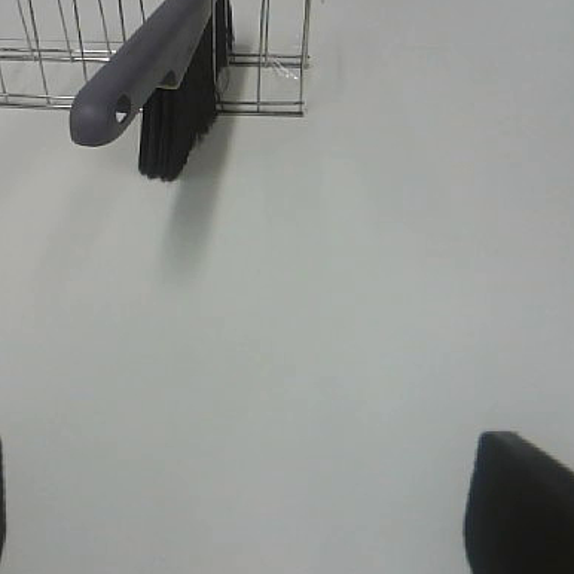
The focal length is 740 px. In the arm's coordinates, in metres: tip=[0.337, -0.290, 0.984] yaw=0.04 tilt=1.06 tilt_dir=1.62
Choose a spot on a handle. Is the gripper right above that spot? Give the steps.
Handle: pixel (152, 60)
Where the gripper would land: below the image
Error right in the image ≈ -0.050 m
Error up in the image ≈ 0.360 m
Image right, in the arm's axes = (cos(yaw), sin(yaw)) = (cos(0.04), sin(0.04)) = (0.999, 0.040)
Image up, in the arm's axes = (-sin(yaw), cos(yaw)) = (-0.040, 0.999)
Move = error right × image right + error up × image up = -0.050 × (0.999, 0.040) + 0.360 × (-0.040, 0.999) = (-0.064, 0.358) m
Target = tip + move = (0.337, -0.290) + (-0.064, 0.358) = (0.273, 0.068) m
Length of the move = √((-0.064)² + 0.358²) = 0.364 m
Lined up (within 0.02 m)? 0.364 ≥ 0.02, so no
